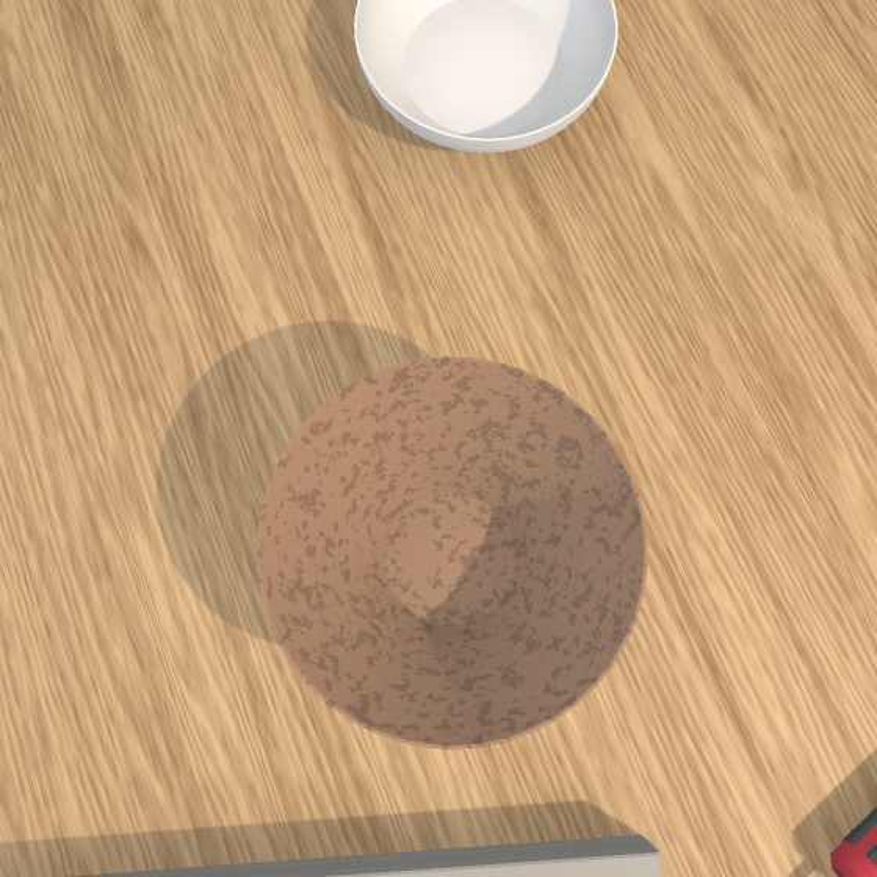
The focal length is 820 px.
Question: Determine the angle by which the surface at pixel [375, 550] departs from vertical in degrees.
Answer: 35

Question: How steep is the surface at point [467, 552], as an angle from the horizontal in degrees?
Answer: 0

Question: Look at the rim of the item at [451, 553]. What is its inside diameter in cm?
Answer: 12.9

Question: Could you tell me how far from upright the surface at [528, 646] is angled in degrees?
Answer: 34

